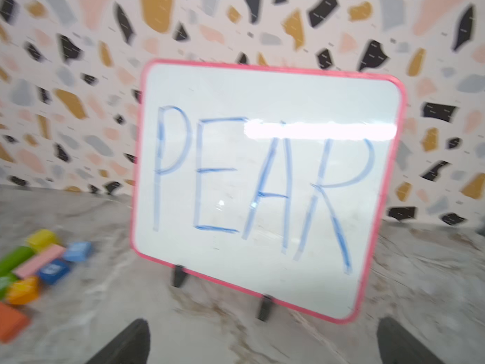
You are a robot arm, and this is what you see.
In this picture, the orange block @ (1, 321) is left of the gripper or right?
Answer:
left
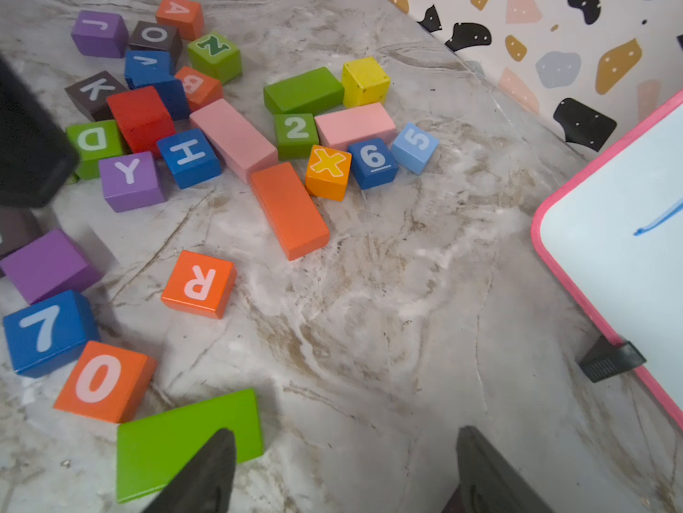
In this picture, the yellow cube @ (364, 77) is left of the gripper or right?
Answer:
right
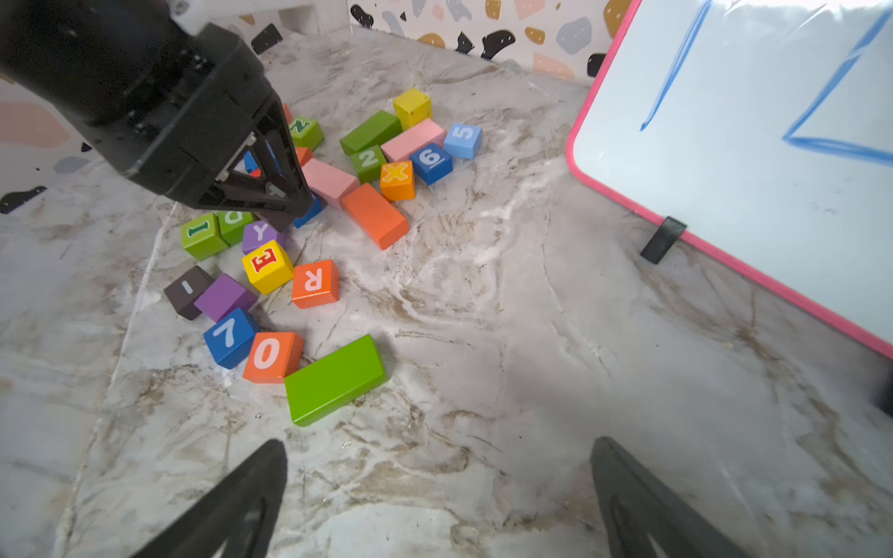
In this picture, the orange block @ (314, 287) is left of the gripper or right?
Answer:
left
